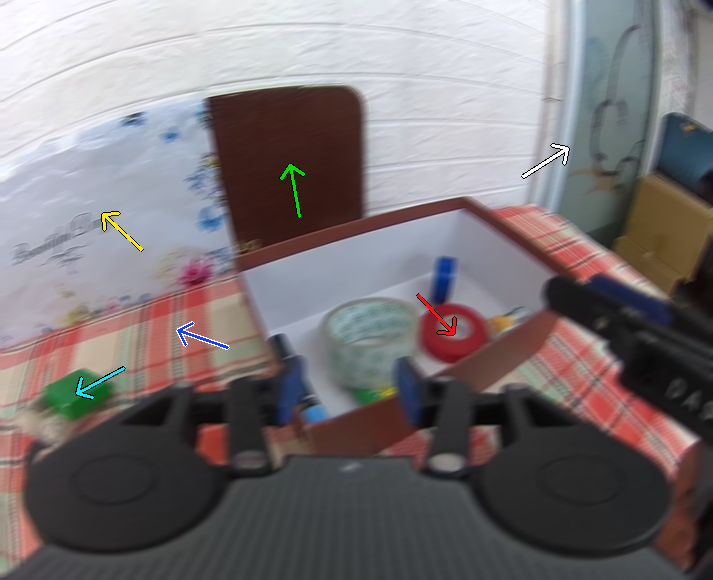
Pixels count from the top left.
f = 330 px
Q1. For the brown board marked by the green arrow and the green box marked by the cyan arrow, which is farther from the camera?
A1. The brown board.

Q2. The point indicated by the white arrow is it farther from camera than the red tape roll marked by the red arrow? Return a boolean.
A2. True

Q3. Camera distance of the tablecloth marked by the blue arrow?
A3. 35.9 cm.

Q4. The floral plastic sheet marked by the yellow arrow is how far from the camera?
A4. 33.0 cm.

